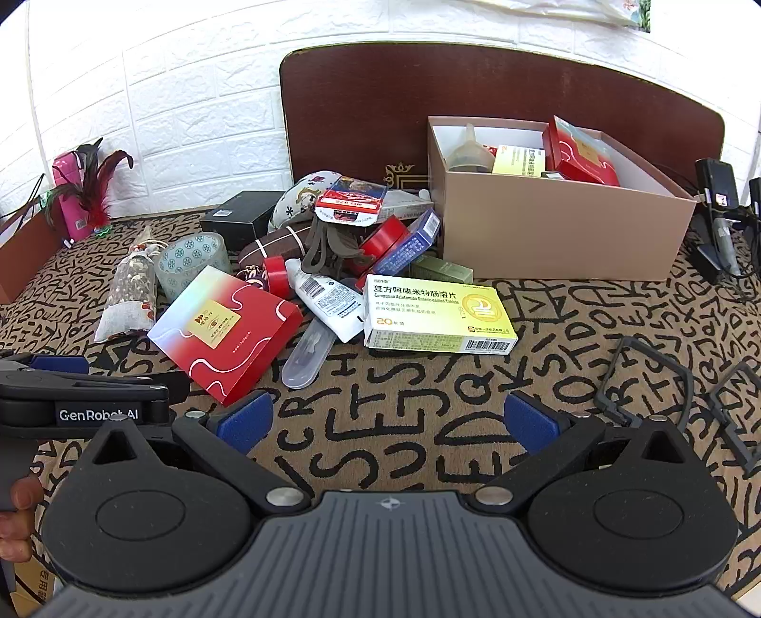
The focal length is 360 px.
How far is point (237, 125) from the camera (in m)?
0.518
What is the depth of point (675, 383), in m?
0.246
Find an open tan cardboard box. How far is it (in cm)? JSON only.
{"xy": [561, 228], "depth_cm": 32.5}
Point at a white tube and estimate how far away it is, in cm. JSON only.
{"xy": [328, 296], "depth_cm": 32.3}
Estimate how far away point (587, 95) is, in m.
0.449
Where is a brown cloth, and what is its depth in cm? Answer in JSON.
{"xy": [408, 428], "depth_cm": 23.8}
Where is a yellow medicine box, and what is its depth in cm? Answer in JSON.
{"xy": [438, 315], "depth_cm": 28.1}
